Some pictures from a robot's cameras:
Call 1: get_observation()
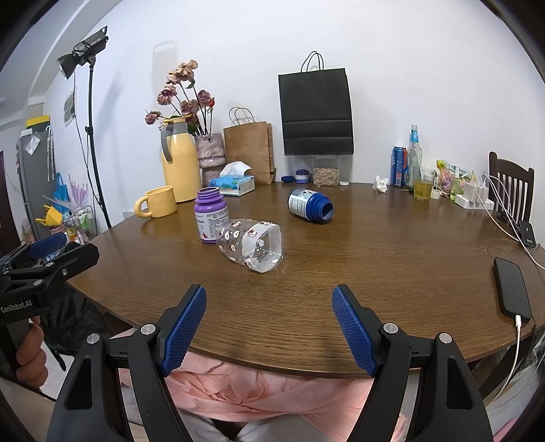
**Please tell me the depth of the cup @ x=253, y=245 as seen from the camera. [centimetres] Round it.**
about 27 centimeters

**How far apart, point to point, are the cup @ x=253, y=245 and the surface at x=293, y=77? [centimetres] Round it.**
about 67 centimeters

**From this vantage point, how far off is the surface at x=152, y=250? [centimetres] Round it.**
about 38 centimeters

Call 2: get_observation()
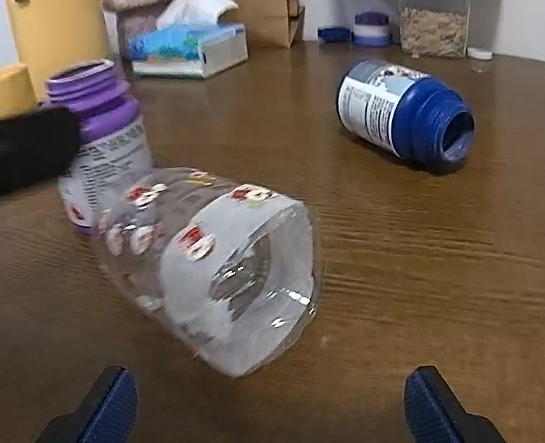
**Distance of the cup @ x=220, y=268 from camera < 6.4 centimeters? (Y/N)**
N

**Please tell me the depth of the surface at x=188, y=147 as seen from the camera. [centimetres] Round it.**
about 37 centimeters

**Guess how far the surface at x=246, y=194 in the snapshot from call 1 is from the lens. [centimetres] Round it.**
about 73 centimeters

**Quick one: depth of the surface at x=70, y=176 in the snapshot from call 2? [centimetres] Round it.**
about 24 centimeters

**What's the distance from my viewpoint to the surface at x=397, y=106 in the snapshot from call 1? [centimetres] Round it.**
about 62 centimeters

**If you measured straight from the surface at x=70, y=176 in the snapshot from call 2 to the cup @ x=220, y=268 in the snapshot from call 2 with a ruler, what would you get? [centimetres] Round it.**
about 15 centimeters

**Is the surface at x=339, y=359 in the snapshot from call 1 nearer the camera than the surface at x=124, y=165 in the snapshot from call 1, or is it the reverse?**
the surface at x=339, y=359 in the snapshot from call 1

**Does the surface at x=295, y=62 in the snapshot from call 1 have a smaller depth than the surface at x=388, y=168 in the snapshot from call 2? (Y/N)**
N

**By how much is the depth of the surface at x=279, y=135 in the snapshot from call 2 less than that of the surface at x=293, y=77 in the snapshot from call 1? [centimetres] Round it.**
23 centimeters

